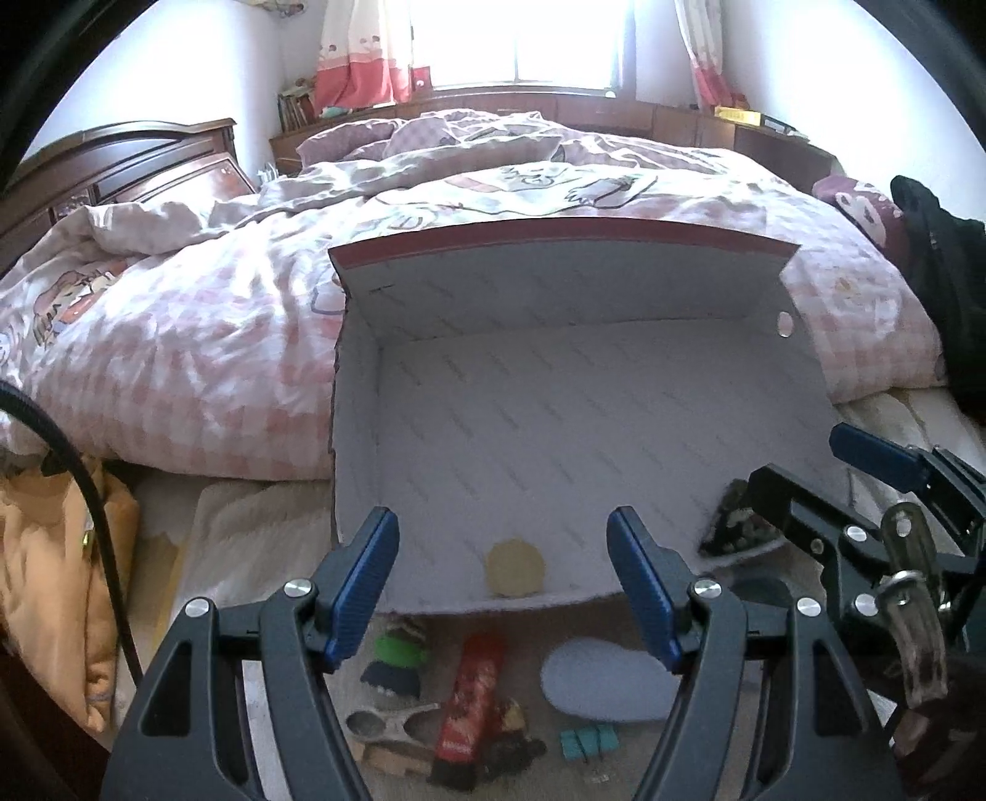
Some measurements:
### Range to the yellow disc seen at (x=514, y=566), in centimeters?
17.7

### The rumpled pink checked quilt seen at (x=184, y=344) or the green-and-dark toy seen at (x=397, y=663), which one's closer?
green-and-dark toy

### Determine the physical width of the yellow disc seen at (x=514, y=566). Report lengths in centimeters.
3.0

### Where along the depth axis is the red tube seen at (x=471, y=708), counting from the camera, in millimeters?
128

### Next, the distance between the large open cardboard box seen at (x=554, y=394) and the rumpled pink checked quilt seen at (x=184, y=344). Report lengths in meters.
0.283

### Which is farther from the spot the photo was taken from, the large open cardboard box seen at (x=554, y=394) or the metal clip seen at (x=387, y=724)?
large open cardboard box

